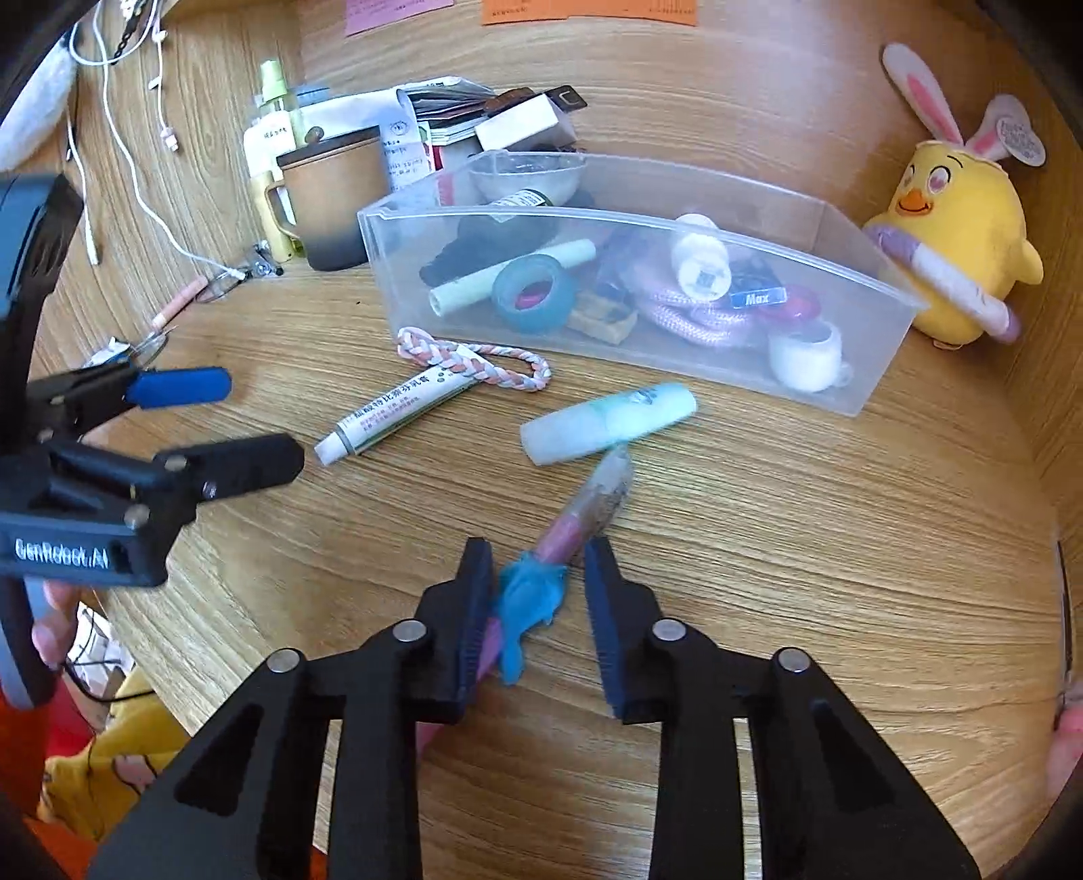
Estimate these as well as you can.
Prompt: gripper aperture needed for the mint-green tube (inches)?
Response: 0.8 in.

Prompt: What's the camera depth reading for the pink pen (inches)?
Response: 5.3 in.

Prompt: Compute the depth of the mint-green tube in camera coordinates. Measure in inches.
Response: 6.0 in.

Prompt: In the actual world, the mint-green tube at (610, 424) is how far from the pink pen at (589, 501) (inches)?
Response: 1.3 in.

